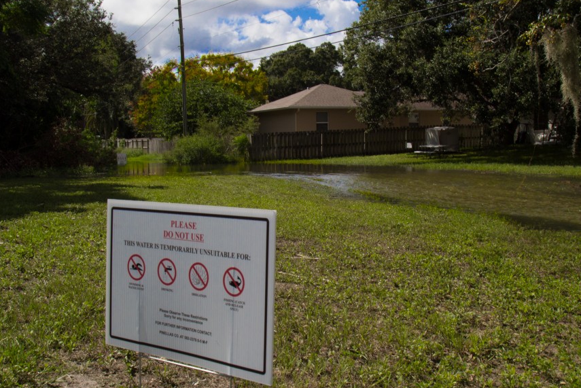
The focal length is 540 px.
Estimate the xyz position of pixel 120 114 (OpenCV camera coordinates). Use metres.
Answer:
(-16.67, -7.81, 52.70)

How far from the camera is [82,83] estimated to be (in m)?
20.7

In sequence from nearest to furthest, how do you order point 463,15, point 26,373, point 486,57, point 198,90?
point 26,373 → point 486,57 → point 463,15 → point 198,90

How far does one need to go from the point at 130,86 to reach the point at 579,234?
88.7 ft

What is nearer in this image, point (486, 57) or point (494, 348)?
point (494, 348)

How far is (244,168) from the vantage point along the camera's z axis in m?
24.7

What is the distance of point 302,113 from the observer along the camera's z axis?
113 feet

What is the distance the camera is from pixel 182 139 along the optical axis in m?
28.8

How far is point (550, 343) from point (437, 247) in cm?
285

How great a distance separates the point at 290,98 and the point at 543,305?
107ft

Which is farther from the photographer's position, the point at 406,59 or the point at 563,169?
the point at 406,59

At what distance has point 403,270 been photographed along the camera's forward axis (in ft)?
19.2

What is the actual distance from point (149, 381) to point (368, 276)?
275cm

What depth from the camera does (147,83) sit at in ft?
156

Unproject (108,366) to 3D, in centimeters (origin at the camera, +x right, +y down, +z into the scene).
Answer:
(-121, 114, 360)

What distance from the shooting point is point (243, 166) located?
2638 cm

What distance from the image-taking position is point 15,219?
8.37 meters

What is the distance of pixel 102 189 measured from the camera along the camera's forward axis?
13349mm

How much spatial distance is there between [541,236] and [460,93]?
1946 cm

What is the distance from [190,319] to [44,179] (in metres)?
16.5

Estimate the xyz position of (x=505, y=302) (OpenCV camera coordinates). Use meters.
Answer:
(1.94, 0.97, 4.89)

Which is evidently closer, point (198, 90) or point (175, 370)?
point (175, 370)

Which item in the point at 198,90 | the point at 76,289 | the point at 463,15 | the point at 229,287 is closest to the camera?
the point at 229,287
